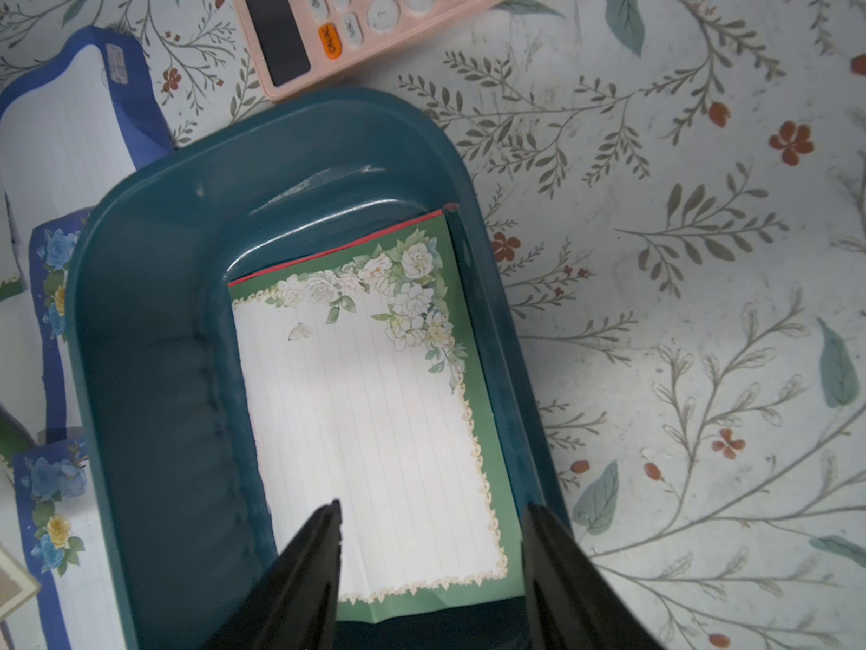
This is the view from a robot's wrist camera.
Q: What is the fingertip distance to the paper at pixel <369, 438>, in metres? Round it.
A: 0.09 metres in a straight line.
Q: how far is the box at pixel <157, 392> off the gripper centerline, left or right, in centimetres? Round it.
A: That's 12 centimetres left.
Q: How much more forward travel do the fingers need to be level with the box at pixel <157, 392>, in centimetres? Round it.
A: That'd be 6 centimetres.
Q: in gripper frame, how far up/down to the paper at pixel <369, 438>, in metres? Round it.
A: Shift 0.04 metres down.
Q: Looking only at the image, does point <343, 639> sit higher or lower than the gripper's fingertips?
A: Point <343, 639> is lower in the image.
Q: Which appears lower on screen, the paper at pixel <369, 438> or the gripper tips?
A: In the photo, the gripper tips appear lower than the paper at pixel <369, 438>.
